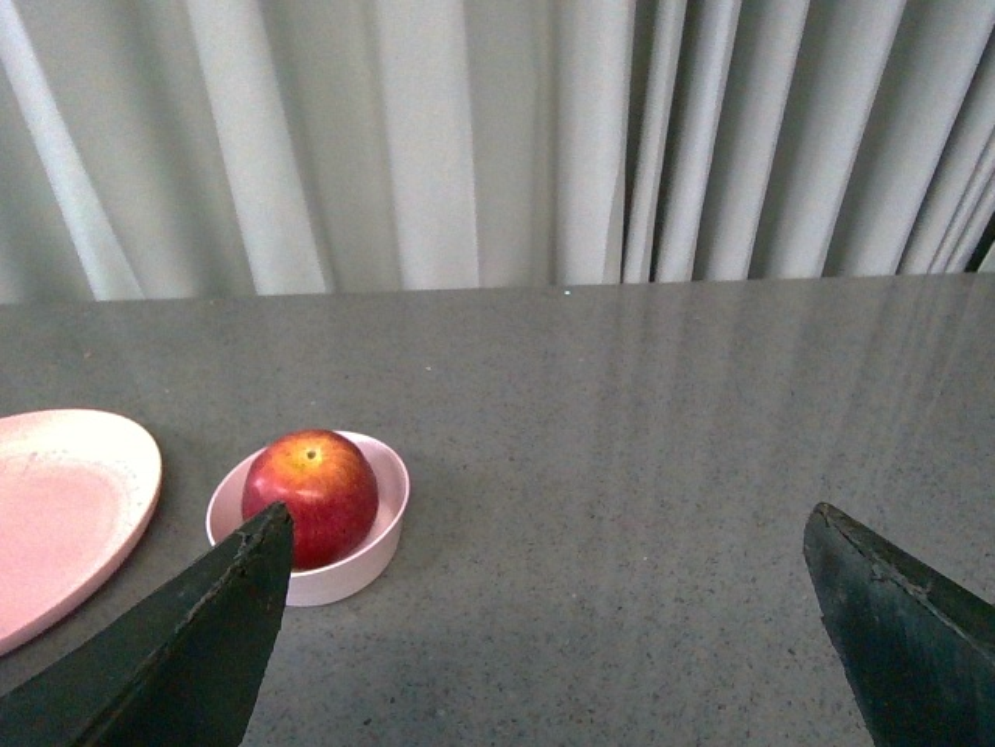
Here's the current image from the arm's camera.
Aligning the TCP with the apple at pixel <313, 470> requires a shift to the left.
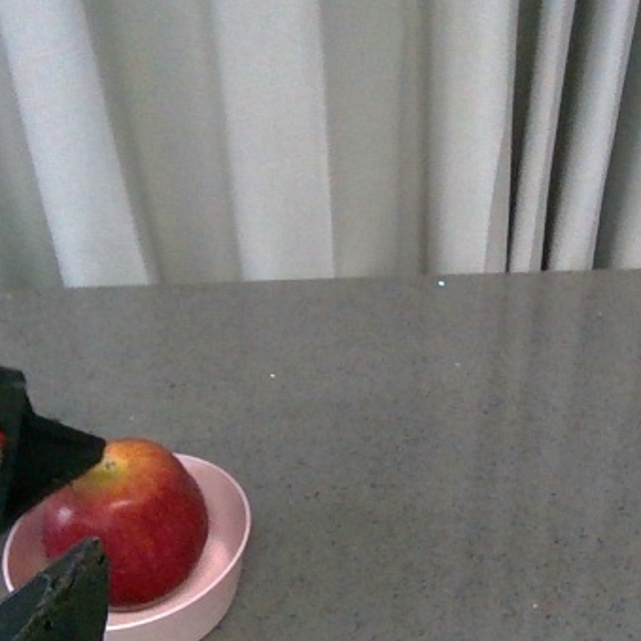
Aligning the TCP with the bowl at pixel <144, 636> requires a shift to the left.
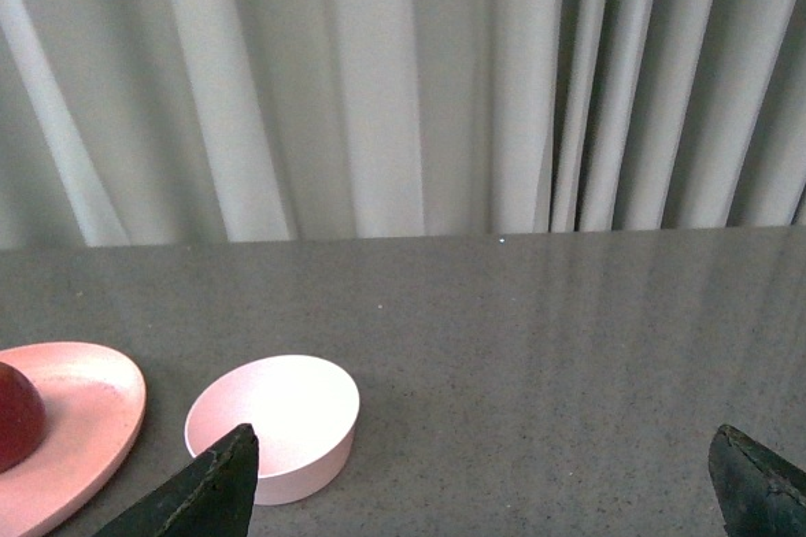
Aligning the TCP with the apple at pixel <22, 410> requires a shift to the left.
